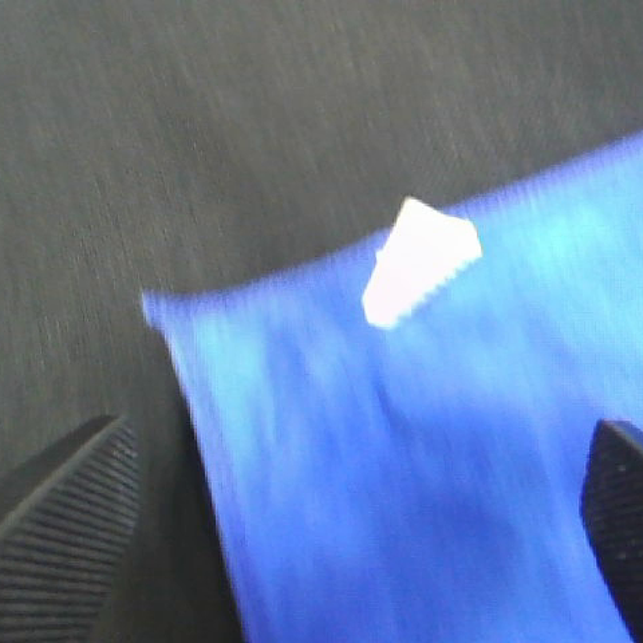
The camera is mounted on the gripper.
TCP delta to the small white tag @ x=418, y=261 (metres; use signs: + is left and up and forward)	[-0.02, 0.02, 0.07]
TCP to the towel @ x=382, y=444 along tool axis (metres)	0.04
